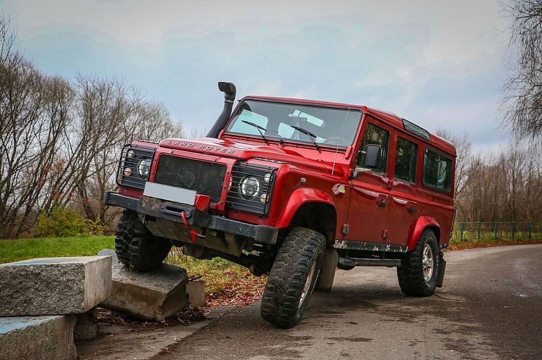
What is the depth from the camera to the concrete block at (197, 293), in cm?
678.1
